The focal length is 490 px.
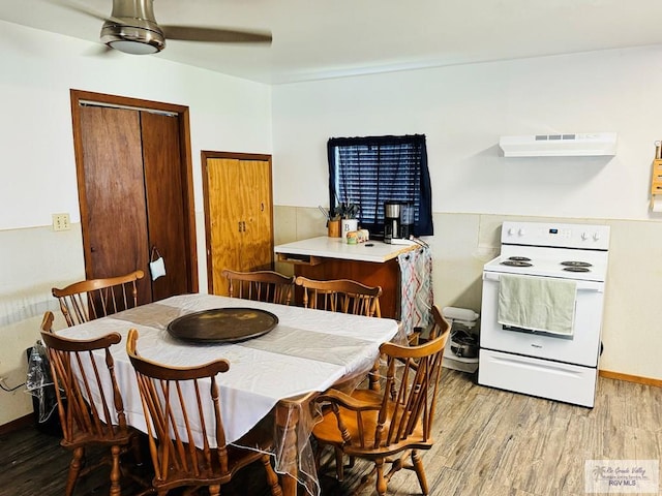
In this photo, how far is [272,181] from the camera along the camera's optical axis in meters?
4.80

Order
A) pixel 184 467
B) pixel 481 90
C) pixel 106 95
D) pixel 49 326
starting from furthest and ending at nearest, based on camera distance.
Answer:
1. pixel 481 90
2. pixel 106 95
3. pixel 49 326
4. pixel 184 467

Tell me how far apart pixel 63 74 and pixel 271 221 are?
2.30 meters

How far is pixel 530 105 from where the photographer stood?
3592 millimetres

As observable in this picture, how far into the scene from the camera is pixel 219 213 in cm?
416

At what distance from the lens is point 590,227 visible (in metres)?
3.44

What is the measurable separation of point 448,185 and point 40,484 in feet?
10.8

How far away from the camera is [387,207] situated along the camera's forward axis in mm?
3939

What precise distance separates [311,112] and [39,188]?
244cm

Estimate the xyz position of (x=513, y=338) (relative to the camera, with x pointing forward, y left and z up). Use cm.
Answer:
(324, -122, -60)

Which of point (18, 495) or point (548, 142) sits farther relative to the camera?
point (548, 142)

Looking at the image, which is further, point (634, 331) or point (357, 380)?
point (634, 331)

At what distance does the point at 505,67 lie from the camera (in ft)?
11.9

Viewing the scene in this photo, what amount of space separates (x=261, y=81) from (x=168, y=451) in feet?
11.7

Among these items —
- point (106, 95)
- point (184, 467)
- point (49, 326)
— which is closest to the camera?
point (184, 467)

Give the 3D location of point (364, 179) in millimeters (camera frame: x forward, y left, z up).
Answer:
(4348, -301, 616)

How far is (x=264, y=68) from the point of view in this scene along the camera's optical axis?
12.9 feet

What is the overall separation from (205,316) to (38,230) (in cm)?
129

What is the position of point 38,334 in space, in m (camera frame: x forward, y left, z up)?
(2.94, 1.77, -0.52)

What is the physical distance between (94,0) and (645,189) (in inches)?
137

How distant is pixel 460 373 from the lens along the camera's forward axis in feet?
12.1

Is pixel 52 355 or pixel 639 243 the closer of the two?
pixel 52 355

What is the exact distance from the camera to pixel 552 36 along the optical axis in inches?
118
